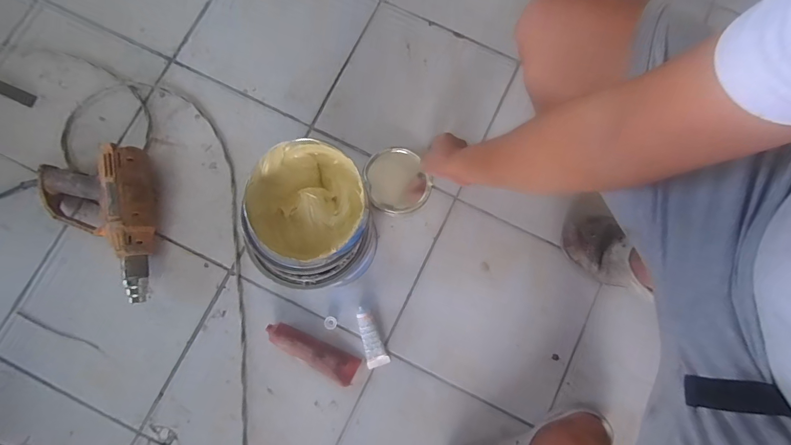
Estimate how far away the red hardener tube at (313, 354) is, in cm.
64.0
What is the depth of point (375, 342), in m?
0.65
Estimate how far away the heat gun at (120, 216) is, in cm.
64.9
